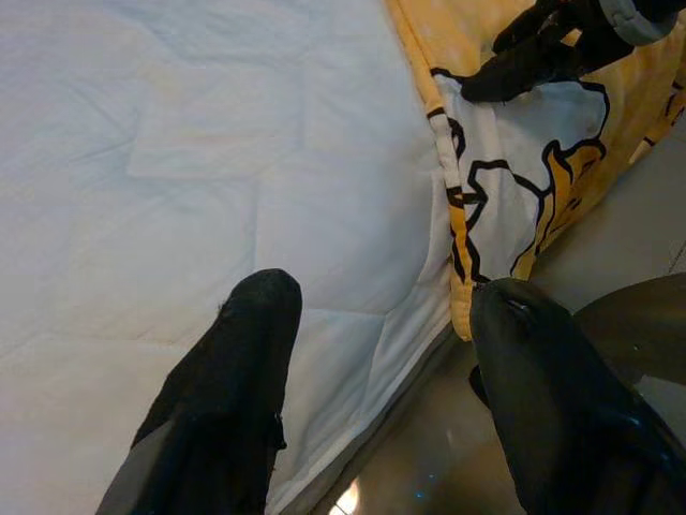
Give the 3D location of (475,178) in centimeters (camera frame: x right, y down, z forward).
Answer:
(8.8, -5.6, 30.3)

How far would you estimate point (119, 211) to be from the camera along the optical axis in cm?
27.2

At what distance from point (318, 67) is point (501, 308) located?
0.281 m

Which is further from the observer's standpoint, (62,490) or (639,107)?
(639,107)

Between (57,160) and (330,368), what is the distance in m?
0.229

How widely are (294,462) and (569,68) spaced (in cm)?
29.7

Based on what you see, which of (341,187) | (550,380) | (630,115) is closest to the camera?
(550,380)

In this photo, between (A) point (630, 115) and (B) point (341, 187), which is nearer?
(B) point (341, 187)

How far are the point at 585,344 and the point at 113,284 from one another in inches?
9.86

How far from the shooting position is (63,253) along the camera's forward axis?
0.856 feet

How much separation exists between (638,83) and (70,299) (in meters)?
0.497

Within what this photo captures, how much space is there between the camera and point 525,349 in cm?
7.4

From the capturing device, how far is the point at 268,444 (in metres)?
0.077

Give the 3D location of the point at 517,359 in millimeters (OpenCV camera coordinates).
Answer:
(30, 18, 77)

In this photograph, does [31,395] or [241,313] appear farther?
[31,395]

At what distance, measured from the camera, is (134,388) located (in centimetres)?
23.2

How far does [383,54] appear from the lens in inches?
12.60

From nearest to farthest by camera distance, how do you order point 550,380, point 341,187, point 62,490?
point 550,380
point 62,490
point 341,187

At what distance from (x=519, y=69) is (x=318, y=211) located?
6.20 inches

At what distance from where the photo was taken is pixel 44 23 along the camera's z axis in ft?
1.168

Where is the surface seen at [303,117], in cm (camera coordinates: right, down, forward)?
(-3.0, -9.8, 30.0)

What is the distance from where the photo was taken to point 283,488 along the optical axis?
266mm

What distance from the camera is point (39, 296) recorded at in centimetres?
24.9
